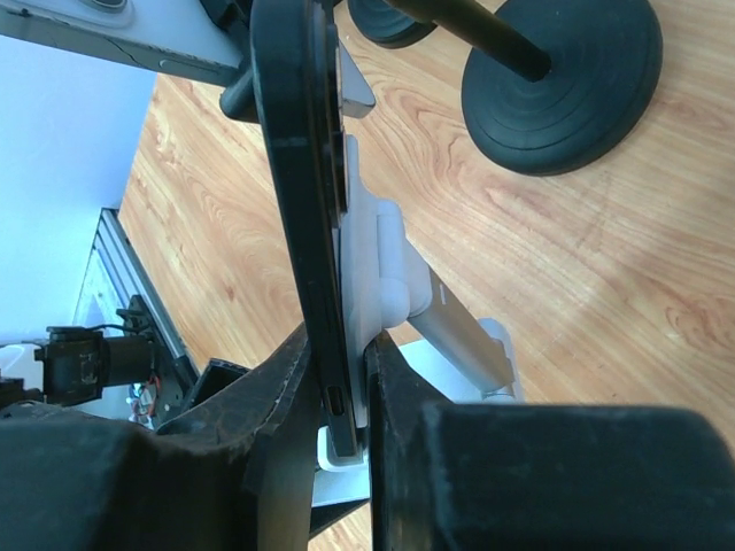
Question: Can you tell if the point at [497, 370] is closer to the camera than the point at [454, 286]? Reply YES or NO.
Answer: YES

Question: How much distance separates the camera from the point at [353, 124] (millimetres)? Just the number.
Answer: 402

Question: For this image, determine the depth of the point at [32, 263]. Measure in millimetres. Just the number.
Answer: 796

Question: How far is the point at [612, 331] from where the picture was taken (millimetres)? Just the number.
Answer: 262

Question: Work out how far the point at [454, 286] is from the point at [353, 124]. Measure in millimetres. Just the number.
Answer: 164

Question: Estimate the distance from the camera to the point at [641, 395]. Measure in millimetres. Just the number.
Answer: 252

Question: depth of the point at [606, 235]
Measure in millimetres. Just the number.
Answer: 265

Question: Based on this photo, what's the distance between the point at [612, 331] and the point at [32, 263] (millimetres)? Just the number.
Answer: 865

